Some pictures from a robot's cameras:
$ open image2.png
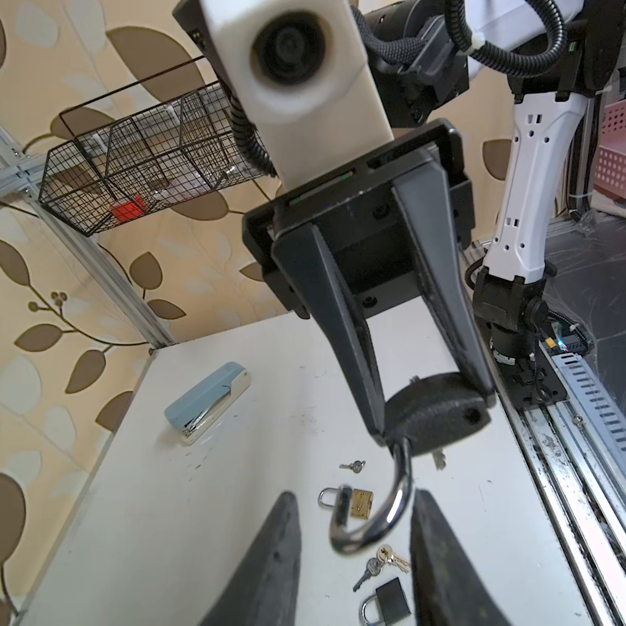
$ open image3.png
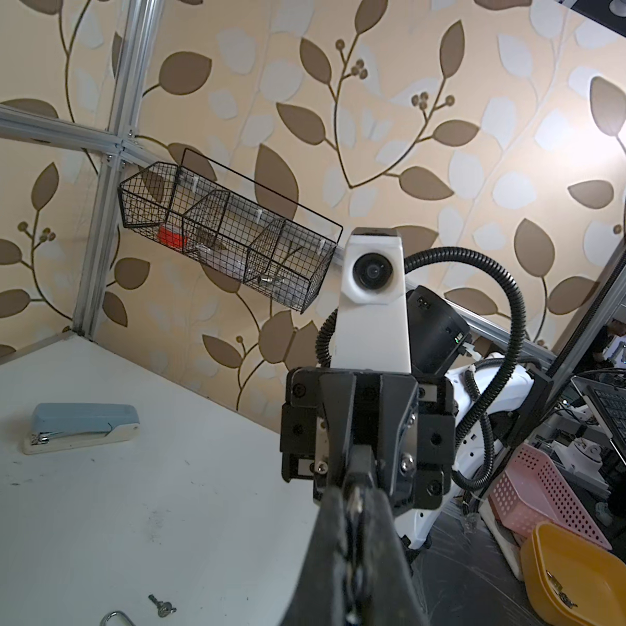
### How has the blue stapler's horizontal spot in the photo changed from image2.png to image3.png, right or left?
left

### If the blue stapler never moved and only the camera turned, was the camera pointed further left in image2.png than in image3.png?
yes

